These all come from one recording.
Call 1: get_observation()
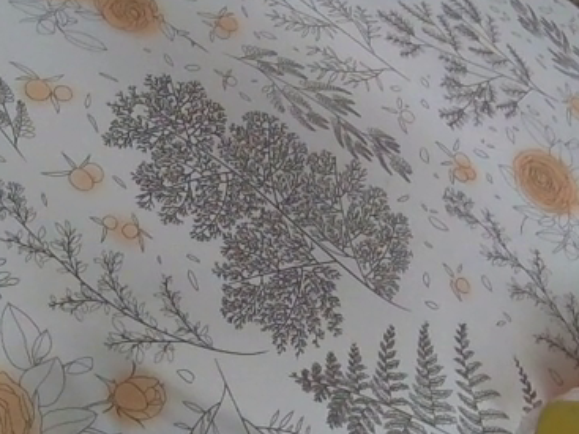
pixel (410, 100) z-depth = 343mm
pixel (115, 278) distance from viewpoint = 241mm
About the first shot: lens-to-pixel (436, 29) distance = 376mm
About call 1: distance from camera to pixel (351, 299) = 277mm
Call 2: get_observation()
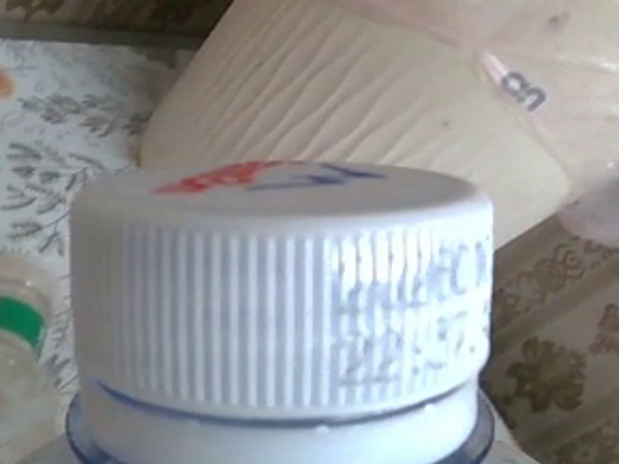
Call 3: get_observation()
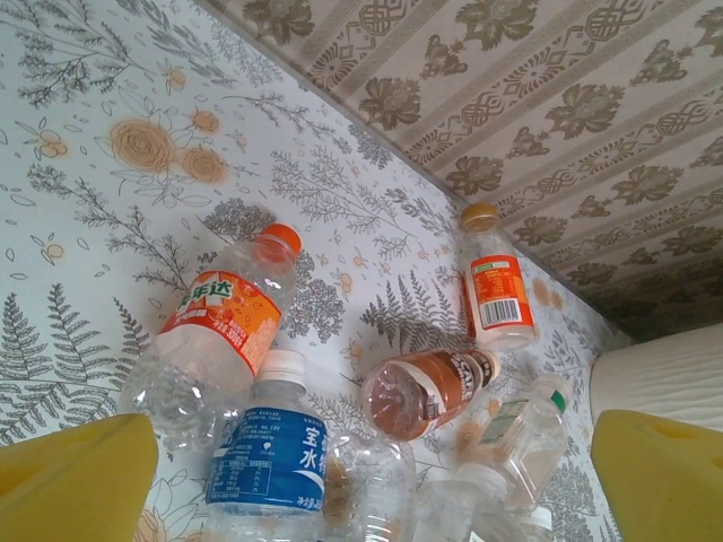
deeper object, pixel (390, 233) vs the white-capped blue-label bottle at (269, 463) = pixel (390, 233)
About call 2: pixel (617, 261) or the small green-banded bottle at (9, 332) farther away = pixel (617, 261)
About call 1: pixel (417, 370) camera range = 275mm
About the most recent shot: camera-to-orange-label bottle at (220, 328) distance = 227mm
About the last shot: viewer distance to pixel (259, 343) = 247mm
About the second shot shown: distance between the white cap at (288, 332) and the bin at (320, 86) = 375mm
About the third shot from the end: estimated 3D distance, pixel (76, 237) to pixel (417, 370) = 156mm
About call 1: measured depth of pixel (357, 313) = 276mm
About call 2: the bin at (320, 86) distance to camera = 435mm
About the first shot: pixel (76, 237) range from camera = 241mm
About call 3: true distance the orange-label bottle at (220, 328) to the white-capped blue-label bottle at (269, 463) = 72mm
